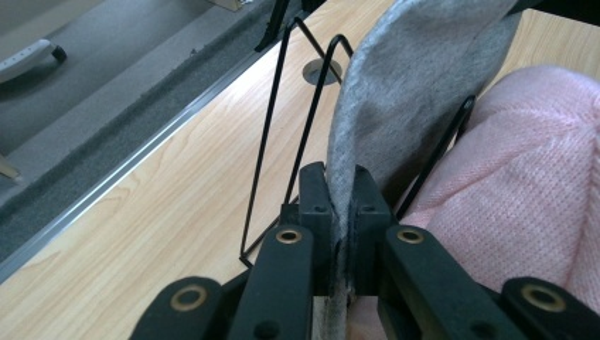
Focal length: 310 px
Q: How far is the surface at (x=347, y=211) located from the surface at (x=171, y=29)?
[1] 854.4 centimetres
[2] 283.5 centimetres
[3] 163.3 centimetres
[4] 492.2 centimetres
A: [3]
Q: Find the depth of the surface at (x=382, y=106).
[1] 32.7 centimetres
[2] 10.0 centimetres
[3] 18.1 centimetres
A: [2]
Q: Tell me which of the surface at (x=21, y=136) and the surface at (x=471, y=157) is more distant from the lens.
[1] the surface at (x=471, y=157)
[2] the surface at (x=21, y=136)
A: [2]
Q: How far does the surface at (x=20, y=186) lie from the point of view of this shot?
[1] 105.9 centimetres
[2] 67.0 centimetres
A: [1]
